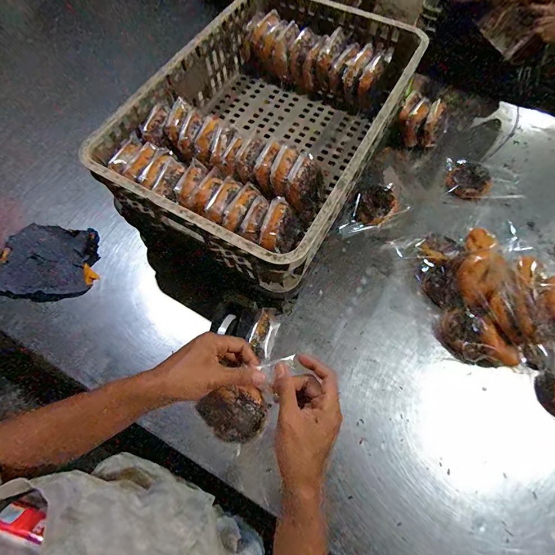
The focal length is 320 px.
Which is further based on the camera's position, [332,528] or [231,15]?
[231,15]

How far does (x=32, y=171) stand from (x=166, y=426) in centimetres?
73.1

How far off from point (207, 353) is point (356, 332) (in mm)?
385

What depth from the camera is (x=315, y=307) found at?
692mm

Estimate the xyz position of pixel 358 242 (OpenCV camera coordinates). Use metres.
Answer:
(0.191, -0.084, 0.751)

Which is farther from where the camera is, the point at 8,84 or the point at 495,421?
the point at 8,84

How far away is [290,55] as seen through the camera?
68.9cm

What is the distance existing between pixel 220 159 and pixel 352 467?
24.07 inches

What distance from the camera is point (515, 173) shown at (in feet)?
2.652

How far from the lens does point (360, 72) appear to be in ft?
2.143

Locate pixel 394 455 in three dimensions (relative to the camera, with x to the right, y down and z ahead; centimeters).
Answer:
(21.4, 32.5, 59.6)

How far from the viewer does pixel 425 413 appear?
24.44 inches

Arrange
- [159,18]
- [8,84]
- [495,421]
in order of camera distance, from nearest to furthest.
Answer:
[495,421], [8,84], [159,18]

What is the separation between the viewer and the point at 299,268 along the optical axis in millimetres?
563

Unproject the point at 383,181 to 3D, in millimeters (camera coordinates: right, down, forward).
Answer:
(276, -251, 821)

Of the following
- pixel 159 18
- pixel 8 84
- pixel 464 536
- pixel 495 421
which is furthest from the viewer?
pixel 159 18

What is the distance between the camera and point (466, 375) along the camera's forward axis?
641 mm

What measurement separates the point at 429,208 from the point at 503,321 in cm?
32.9

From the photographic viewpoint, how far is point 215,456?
58.9 cm

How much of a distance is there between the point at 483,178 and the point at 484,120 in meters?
0.243

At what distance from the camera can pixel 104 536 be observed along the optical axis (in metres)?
0.263

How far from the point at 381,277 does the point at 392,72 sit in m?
0.437
